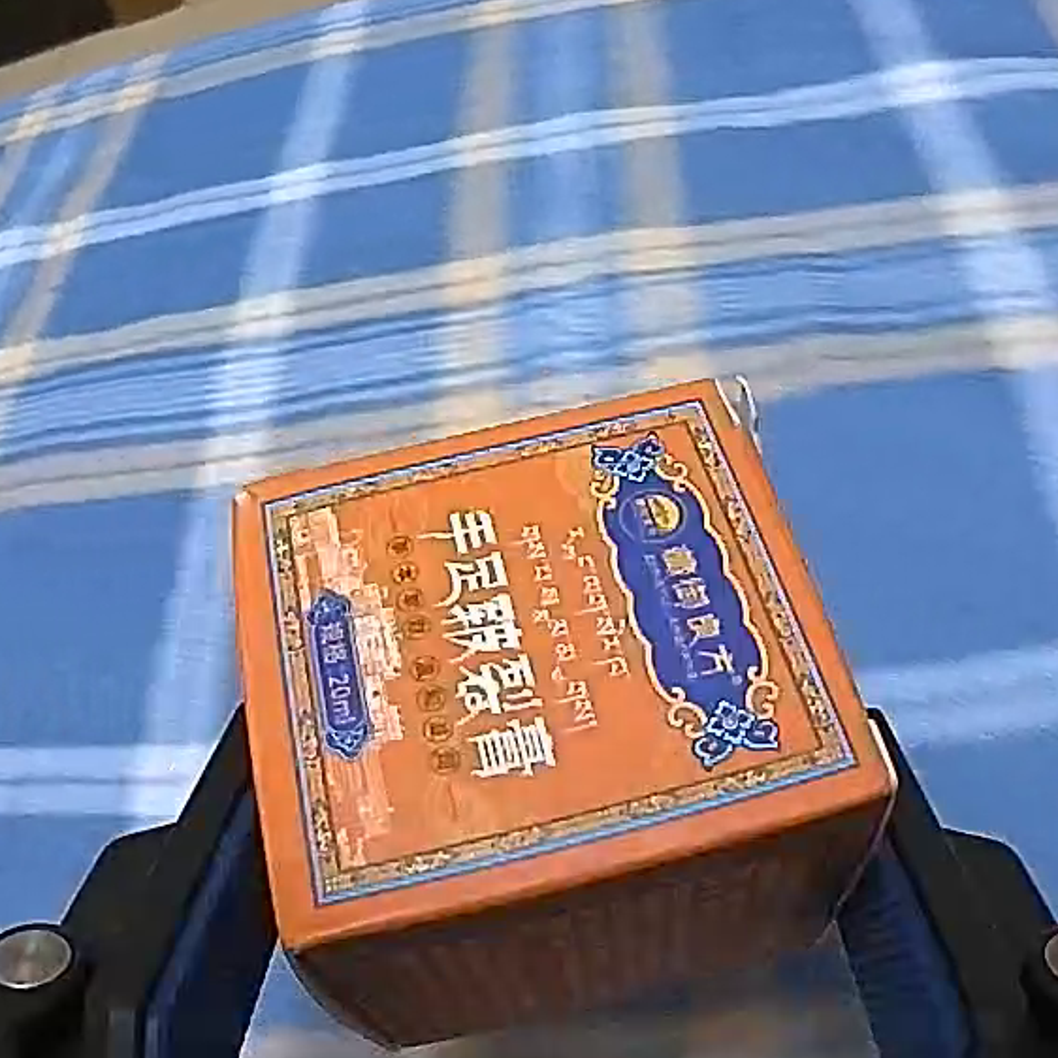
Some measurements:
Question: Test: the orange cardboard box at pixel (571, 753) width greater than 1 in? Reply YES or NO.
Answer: YES

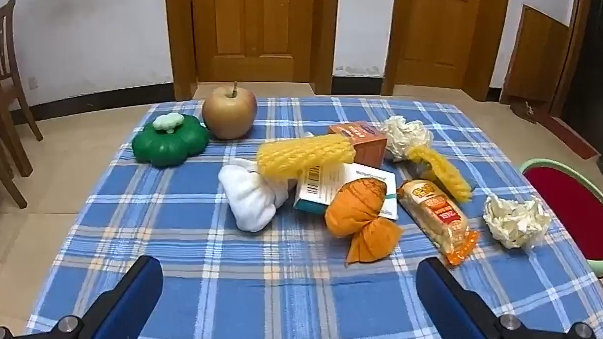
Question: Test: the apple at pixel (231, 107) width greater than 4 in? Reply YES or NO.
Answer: NO

